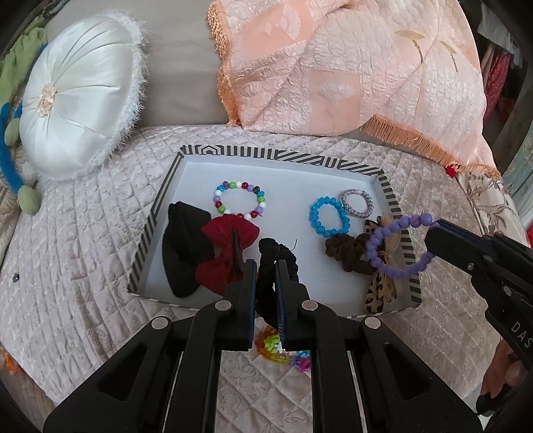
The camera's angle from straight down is 35 deg.
